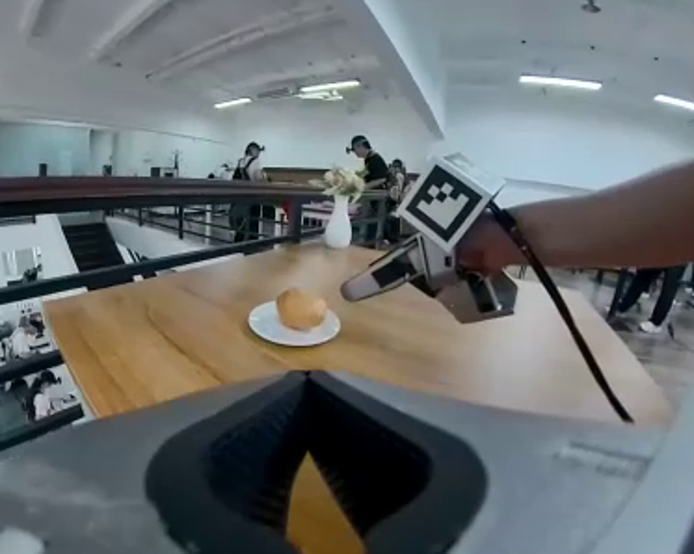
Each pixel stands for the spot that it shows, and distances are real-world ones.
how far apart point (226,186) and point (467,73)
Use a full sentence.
Going straight from point (226,186) to point (467,73) covers 492.5 centimetres.
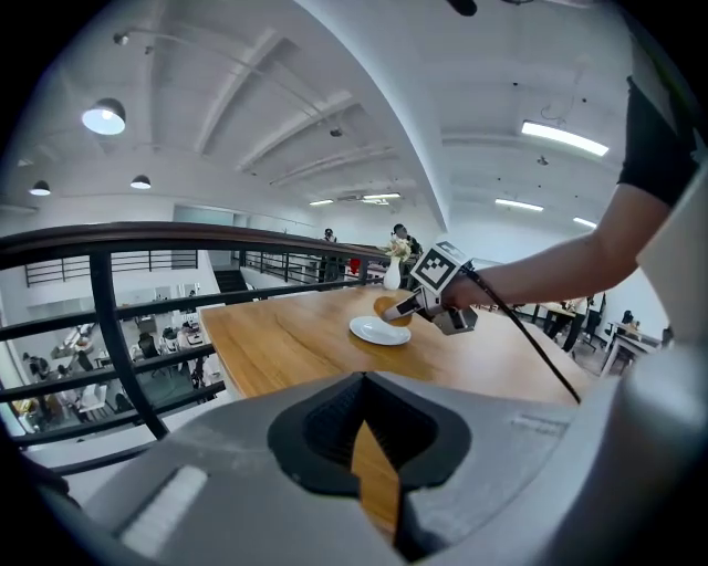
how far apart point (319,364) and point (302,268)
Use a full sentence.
Going straight from point (319,364) to point (302,268) covers 367.6 centimetres.
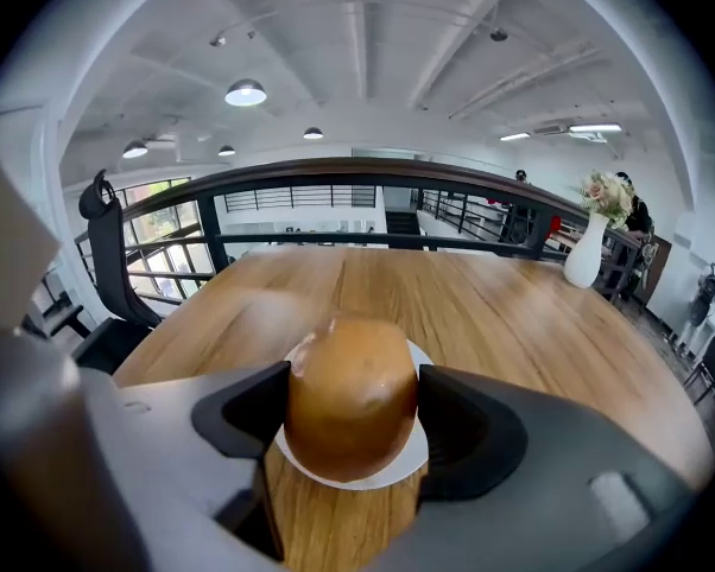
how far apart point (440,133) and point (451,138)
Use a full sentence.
Going straight from point (440,133) to point (451,138) covers 37.5 centimetres.
